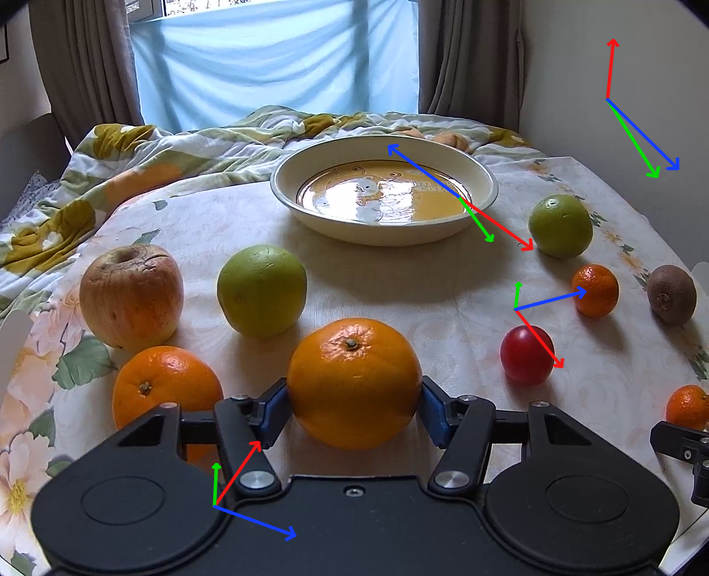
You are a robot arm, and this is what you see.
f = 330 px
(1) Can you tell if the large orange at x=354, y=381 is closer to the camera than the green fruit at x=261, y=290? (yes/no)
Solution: Yes
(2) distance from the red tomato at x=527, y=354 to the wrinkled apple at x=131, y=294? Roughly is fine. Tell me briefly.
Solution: Roughly 21 centimeters.
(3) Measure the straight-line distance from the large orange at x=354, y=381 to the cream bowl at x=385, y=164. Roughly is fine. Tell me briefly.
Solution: ~29 centimeters
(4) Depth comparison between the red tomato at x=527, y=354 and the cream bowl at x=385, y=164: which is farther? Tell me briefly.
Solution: Farther: the cream bowl
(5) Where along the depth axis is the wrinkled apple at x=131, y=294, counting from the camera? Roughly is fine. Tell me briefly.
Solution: 14 centimeters from the camera.
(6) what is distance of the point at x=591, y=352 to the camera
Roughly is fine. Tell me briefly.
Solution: About 17 centimeters.
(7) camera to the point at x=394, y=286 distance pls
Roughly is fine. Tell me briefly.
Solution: Roughly 21 centimeters from the viewpoint.
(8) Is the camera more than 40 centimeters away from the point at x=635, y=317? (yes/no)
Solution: No
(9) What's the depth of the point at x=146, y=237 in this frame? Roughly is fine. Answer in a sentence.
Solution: I'd say 27 centimeters.
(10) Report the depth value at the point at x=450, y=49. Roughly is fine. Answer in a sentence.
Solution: I'd say 97 centimeters.
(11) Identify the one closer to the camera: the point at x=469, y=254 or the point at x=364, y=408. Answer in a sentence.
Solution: The point at x=364, y=408 is closer.
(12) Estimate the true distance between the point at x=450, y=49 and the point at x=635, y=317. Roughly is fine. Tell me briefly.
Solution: Looks like 132 centimeters.
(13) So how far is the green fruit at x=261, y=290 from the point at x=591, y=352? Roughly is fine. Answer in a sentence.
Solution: I'd say 20 centimeters.
